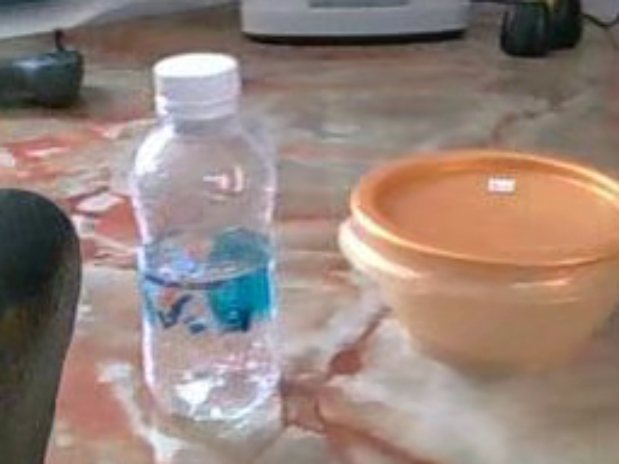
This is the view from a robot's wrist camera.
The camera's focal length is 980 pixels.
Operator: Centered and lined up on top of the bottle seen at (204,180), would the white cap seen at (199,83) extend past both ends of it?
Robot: no
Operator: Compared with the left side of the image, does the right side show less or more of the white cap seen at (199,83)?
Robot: less
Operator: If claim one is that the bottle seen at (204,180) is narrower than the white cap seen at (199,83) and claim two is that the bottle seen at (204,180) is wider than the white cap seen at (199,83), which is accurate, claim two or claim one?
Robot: claim two
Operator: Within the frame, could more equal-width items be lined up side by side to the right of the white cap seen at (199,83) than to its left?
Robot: yes
